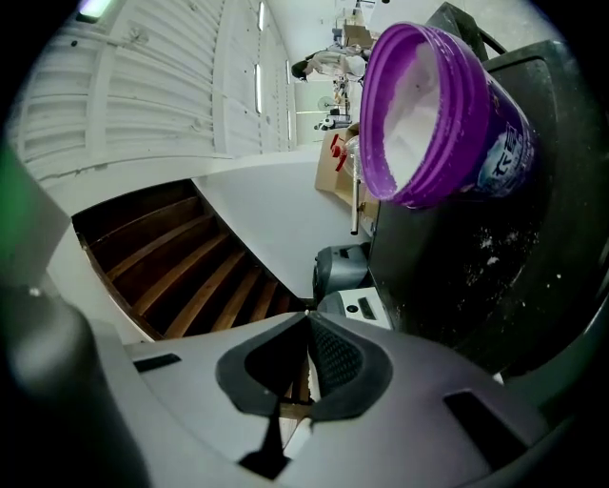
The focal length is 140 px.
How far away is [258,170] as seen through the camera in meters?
1.338

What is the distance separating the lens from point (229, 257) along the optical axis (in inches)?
56.79

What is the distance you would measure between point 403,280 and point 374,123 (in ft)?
1.169

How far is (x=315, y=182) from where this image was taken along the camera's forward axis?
1.344 meters

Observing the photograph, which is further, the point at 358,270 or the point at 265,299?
the point at 265,299

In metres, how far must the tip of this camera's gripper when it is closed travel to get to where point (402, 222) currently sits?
0.369

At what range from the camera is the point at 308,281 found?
1.837 metres

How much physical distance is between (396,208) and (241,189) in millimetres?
1497

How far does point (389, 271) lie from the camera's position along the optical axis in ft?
1.374

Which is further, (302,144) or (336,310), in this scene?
(302,144)

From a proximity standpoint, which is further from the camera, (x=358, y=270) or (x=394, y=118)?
(x=358, y=270)

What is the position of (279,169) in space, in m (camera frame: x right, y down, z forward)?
(-0.289, -0.733, 1.325)

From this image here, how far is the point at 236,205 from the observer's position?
1.473 m

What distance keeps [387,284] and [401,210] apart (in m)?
0.238

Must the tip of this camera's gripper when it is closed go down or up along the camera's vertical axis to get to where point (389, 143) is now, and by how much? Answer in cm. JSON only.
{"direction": "up", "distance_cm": 18.7}

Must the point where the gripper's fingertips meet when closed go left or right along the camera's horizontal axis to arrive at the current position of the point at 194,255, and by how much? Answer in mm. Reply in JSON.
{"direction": "left", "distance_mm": 996}

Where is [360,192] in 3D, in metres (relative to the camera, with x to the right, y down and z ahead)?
(0.309, -0.306, 0.810)

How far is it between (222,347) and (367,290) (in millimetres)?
829

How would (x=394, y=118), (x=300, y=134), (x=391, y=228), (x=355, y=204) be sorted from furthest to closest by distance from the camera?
(x=300, y=134)
(x=355, y=204)
(x=391, y=228)
(x=394, y=118)

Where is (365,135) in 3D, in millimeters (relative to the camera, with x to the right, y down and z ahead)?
(78, -147, 163)

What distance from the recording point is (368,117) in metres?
0.148

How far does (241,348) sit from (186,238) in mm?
1464

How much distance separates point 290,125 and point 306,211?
17.353ft

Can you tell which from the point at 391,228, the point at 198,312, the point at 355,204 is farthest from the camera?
the point at 198,312

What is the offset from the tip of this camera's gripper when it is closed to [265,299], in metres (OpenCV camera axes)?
(-0.469, 0.580, 1.415)

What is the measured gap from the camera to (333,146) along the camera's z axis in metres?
0.670

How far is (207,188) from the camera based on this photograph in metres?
1.408
